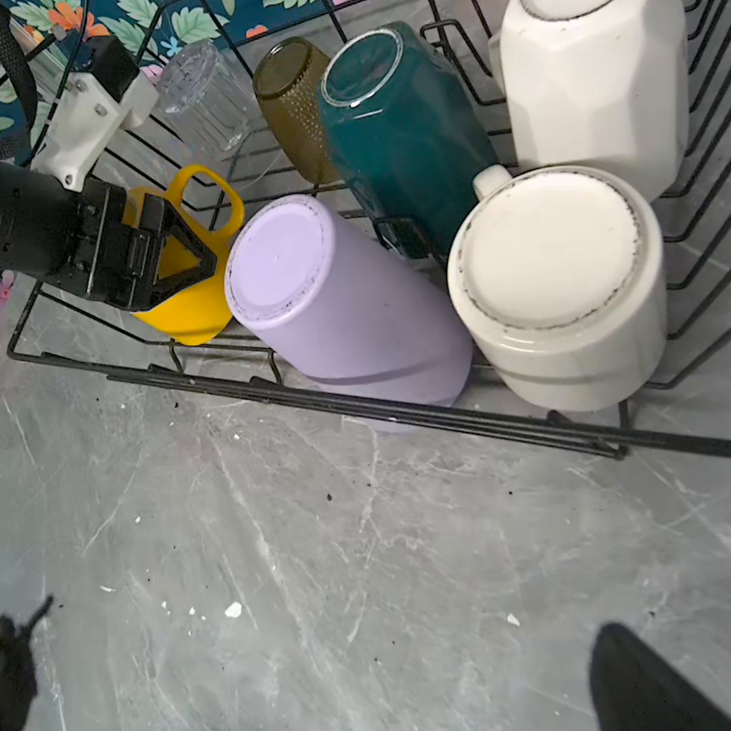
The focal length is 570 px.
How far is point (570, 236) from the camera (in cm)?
23.0
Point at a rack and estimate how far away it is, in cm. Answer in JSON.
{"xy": [723, 396], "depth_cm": 27.1}
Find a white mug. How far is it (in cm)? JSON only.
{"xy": [554, 273], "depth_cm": 22.7}
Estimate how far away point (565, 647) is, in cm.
26.7
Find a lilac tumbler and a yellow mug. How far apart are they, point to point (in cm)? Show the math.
Lilac tumbler: at (368, 330), depth ≈ 25.4 cm
Yellow mug: at (193, 315), depth ≈ 42.8 cm
Difference across the image ≈ 11.1 cm
Depth difference = 42.8 - 25.4 = 17.4 cm
Distance = √(difference across the image² + depth difference²) = √(11.1² + 17.4²) = 20.6 cm
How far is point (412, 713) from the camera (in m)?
0.290
